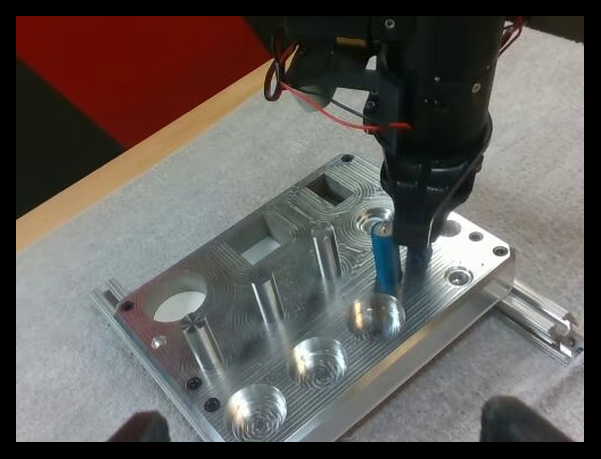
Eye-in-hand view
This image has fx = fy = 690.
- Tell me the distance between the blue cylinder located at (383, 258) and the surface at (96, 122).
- About 72.5cm.
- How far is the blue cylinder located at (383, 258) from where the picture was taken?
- The camera is 47.3cm from the blue cylinder located at (383, 258).
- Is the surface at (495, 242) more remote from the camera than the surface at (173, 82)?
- Nope.
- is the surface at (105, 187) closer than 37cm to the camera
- Nope.
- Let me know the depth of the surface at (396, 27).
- It's roughly 32.7cm from the lens.
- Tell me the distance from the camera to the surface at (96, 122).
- Maybe 106.9cm.
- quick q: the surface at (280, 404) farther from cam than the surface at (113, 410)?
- Nope.
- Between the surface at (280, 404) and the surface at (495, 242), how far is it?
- It's about 19.4cm.
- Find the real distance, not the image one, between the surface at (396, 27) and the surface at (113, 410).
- Around 35.6cm.
